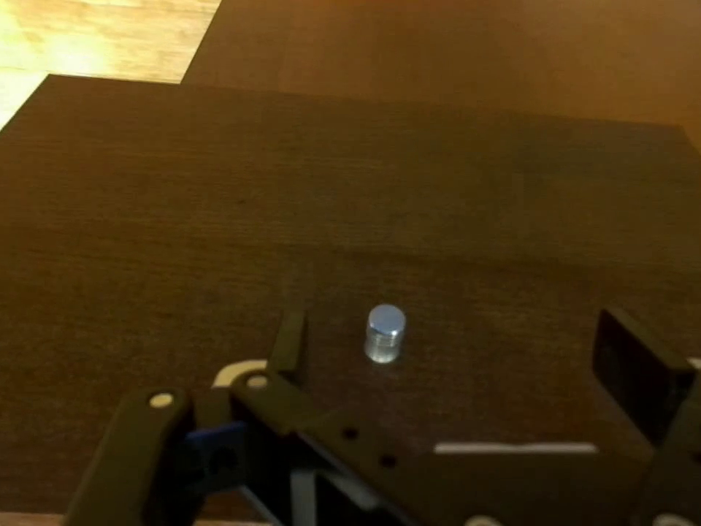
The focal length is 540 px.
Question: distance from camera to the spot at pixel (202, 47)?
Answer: approx. 575 mm

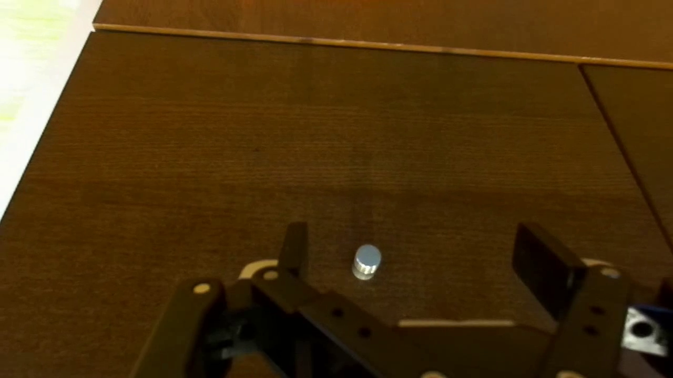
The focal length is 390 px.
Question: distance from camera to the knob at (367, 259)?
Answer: approx. 182 mm

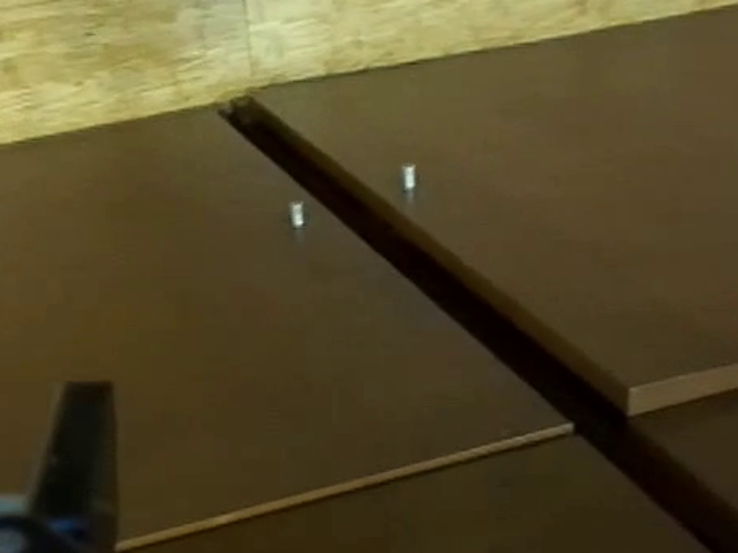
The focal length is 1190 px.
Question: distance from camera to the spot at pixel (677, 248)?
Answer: approx. 790 mm

